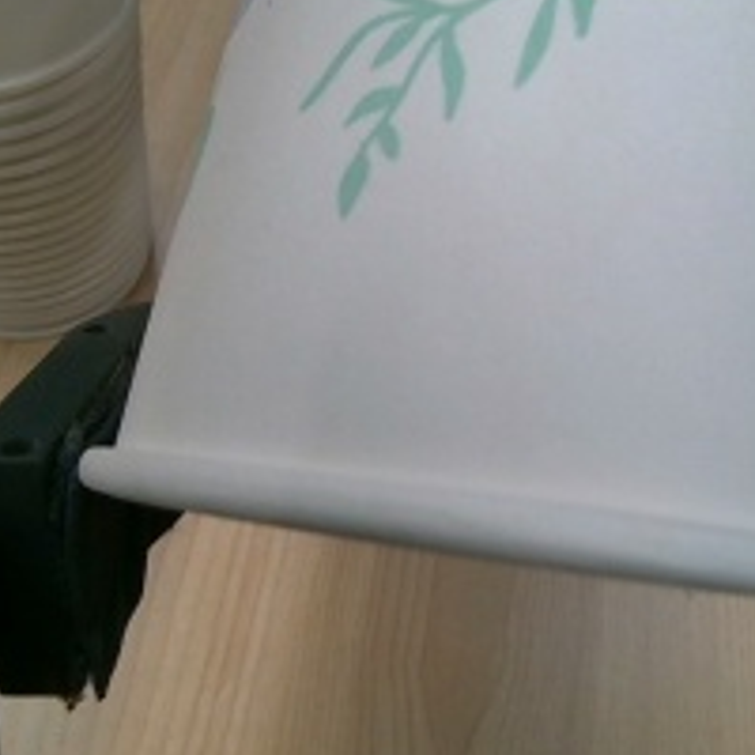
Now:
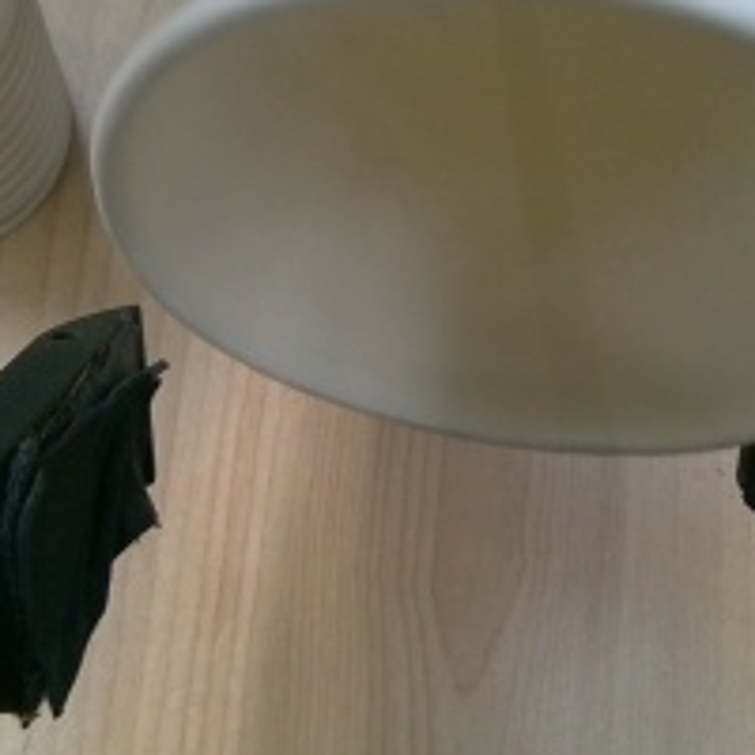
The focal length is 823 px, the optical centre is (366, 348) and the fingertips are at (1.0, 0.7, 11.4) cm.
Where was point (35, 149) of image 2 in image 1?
[121, 256]
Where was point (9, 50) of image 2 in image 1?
[123, 174]
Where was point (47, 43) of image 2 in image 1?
[145, 181]
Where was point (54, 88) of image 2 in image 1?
[143, 216]
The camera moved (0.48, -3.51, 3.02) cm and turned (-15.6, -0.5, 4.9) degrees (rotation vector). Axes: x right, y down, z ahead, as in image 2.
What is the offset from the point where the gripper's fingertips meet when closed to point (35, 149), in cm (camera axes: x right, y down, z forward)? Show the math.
Match in image 1: (121, 256)
Lens distortion: small
With the camera's turn undone = (121, 256) rotated by (15.6, 0.5, -4.9) degrees = (95, 40)
Parallax in y = 40 - 149 = -109 px
Pixels from centre = 40 - 348 = -308 px
Depth = (focal length * move down - pixels from centre * move ahead) / parallax = (823 * (-3.51) - (-308) * 3.02) / (-109) = (-2888.73 - (-930.16)) / (-109) = -1958.57 / (-109) = 18.0 cm
Right of the camera = (x - centre x) * depth / focal length = (35 - 366) * 18.0 / 823 = -7.2 cm
Down from the camera = (y - centre y) * depth / focal length = (149 - 348) * 18.0 / 823 = -4.4 cm
Offset = (right, down, depth) - fingertips = (-7.2, -4.4, 18.0) - (1.0, 0.7, 11.4) = (-8.2, -5.1, 6.6) cm
Between the fingers? no
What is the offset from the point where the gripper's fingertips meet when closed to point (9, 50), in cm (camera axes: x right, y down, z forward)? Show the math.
Match in image 1: (123, 174)
Lens distortion: small
With the camera's turn undone = (123, 174) rotated by (15.6, 0.5, -4.9) degrees = (82, -55)
Parallax in y = -55 - 50 = -105 px
Pixels from centre = -55 - 348 = -403 px
Depth = (focal length * move down - pixels from centre * move ahead) / parallax = (823 * (-3.51) - (-403) * 3.02) / (-105) = (-2888.73 - (-1217.06)) / (-105) = -1671.67 / (-105) = 15.9 cm
Right of the camera = (x - centre x) * depth / focal length = (9 - 366) * 15.9 / 823 = -6.9 cm
Down from the camera = (y - centre y) * depth / focal length = (50 - 348) * 15.9 / 823 = -5.8 cm
Offset = (right, down, depth) - fingertips = (-6.9, -5.8, 15.9) - (1.0, 0.7, 11.4) = (-7.9, -6.5, 4.5) cm
Between the fingers? no
